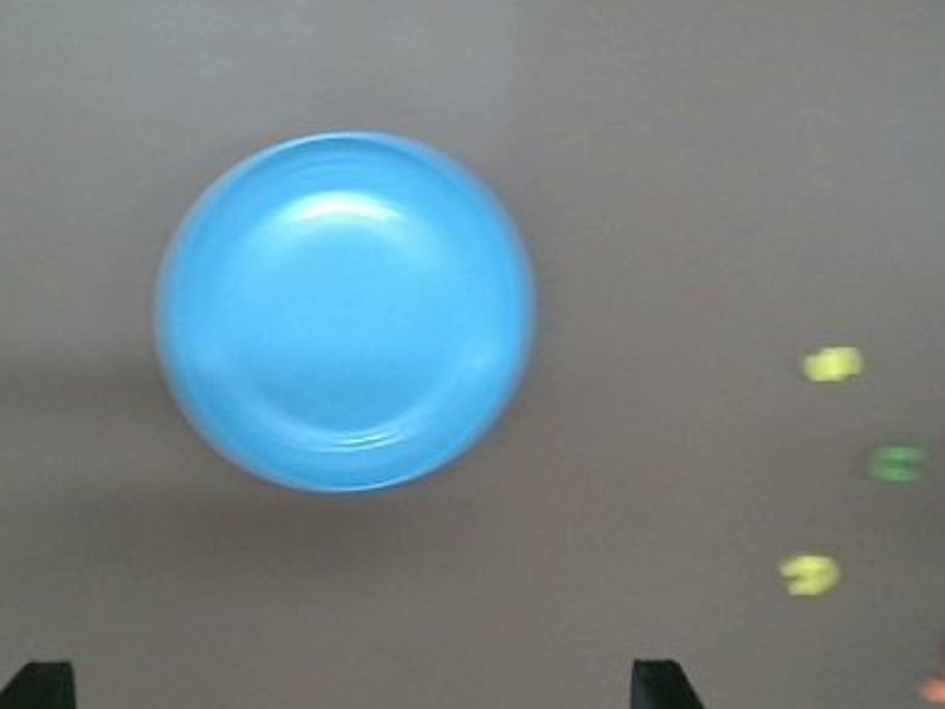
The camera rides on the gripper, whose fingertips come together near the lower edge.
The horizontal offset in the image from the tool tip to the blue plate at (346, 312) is 3.0 centimeters to the left.
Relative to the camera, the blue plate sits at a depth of 53.2 centimeters.
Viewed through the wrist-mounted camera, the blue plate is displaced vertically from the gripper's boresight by 3.7 centimeters up.
